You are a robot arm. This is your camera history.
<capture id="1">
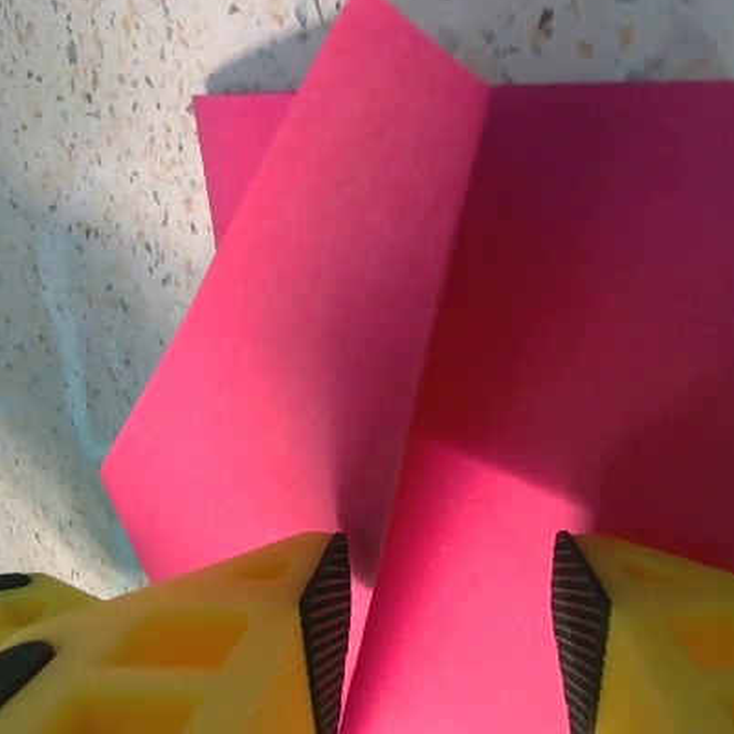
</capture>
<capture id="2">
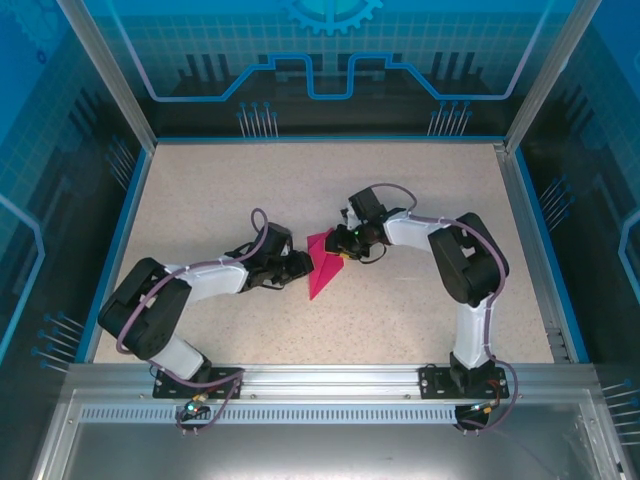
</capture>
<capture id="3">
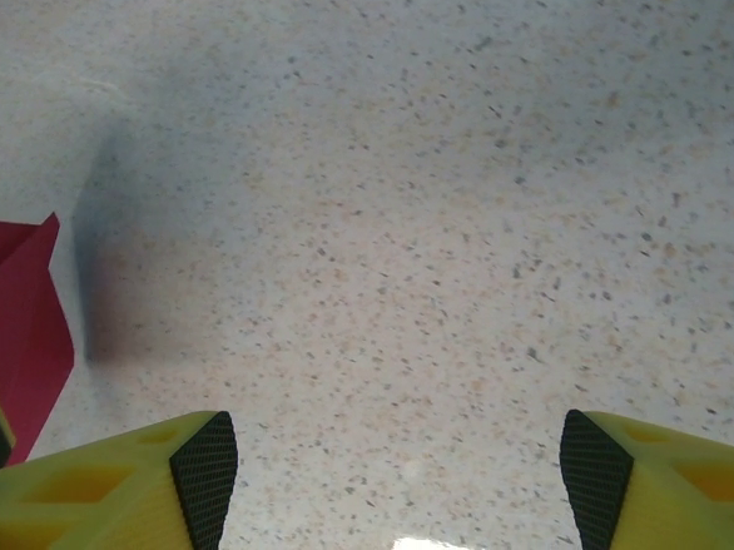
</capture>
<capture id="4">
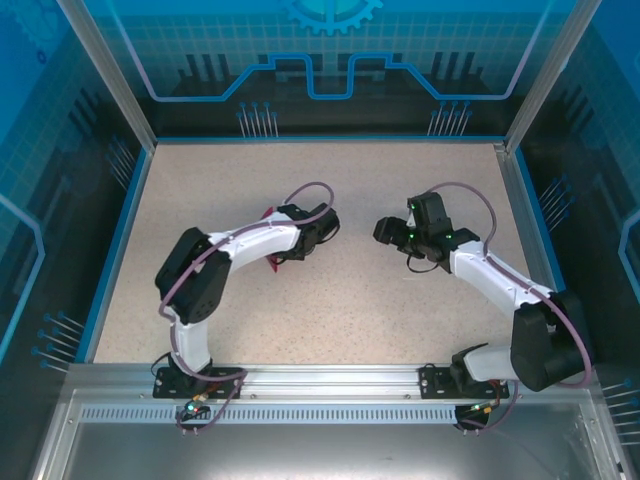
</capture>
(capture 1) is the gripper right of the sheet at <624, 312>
no

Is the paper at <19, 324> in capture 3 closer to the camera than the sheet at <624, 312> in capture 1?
no

